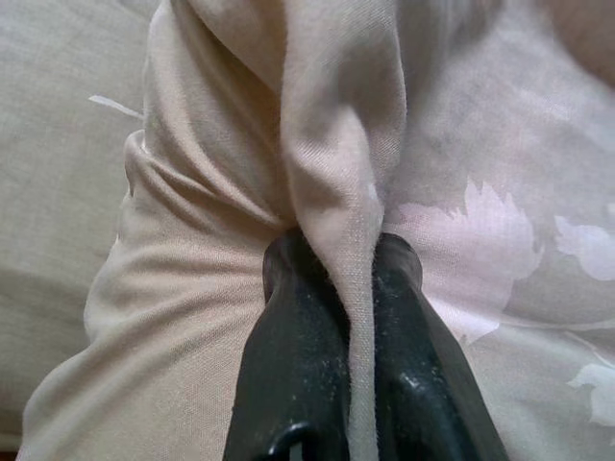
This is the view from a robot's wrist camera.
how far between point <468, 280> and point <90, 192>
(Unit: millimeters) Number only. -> 163
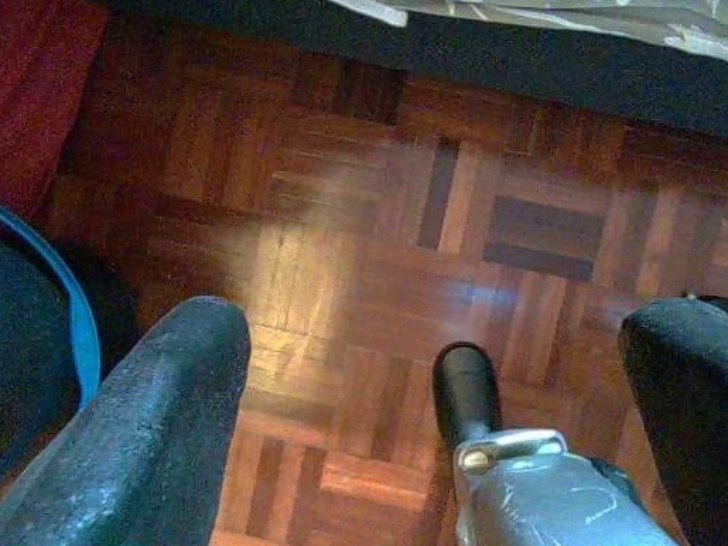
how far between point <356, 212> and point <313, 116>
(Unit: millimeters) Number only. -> 120
